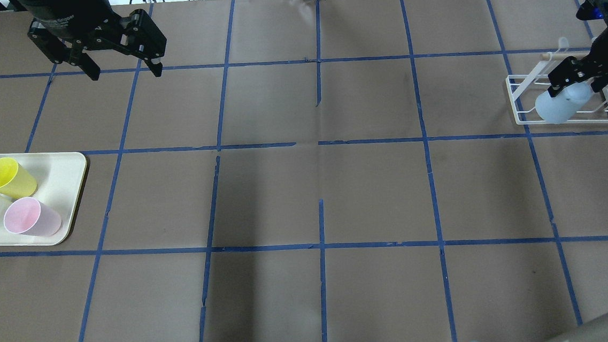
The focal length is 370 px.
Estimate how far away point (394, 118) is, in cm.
90.2
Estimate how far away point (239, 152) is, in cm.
88.4
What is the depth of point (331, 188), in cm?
83.4
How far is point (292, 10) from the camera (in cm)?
105.4
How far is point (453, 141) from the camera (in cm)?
86.9
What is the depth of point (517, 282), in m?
0.74
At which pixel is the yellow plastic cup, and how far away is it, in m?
(5, 175), 0.843 m
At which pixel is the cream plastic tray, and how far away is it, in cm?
(59, 176), 87.8 cm
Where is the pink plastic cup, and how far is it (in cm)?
(29, 217), 80.8 cm
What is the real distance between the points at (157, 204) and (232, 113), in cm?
27.8
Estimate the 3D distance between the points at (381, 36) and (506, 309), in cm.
69.7
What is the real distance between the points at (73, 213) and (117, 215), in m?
0.10
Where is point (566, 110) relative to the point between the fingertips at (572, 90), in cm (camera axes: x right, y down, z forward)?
-1.2, 4.1, -0.1
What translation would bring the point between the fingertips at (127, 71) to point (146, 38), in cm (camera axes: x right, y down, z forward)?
6.2, -2.4, -7.9
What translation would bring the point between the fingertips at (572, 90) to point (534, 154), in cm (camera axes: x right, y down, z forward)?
-2.0, 13.0, 9.4
